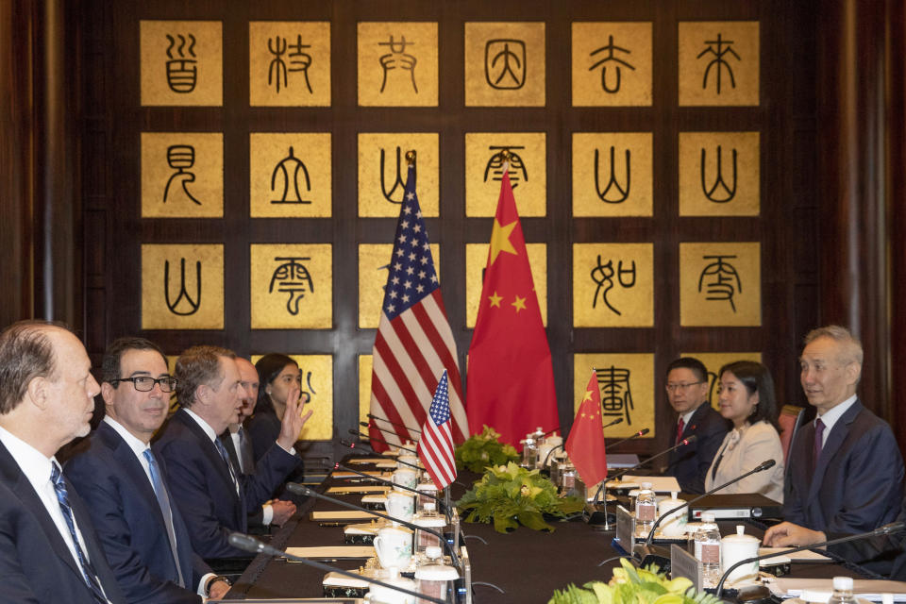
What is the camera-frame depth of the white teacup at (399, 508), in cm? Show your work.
Opposite edges: (401, 490), (402, 520)
Physical span across the line of sight: about 9.3 cm
Apparent span = sqrt((402 - 401)^2 + (520 - 490)^2) = 30 px
Focal length: about 970 px
Distance from the camera = focal length * physical span / apparent span = 970 * 9.3 / 30 = 300.7 cm
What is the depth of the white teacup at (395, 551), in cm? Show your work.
Opposite edges: (399, 527), (399, 570)
Physical span across the line of sight: about 10.6 cm
Apparent span = 570 - 527 = 43 px
Distance from the camera = focal length * physical span / apparent span = 970 * 10.6 / 43 = 239.1 cm
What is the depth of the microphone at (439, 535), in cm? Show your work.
Opposite edges: (291, 483), (459, 557)
Physical span across the line of sight: about 40.3 cm
Apparent span = sqrt((459 - 291)^2 + (557 - 483)^2) = 184 px
Distance from the camera = focal length * physical span / apparent span = 970 * 40.3 / 184 = 212.5 cm
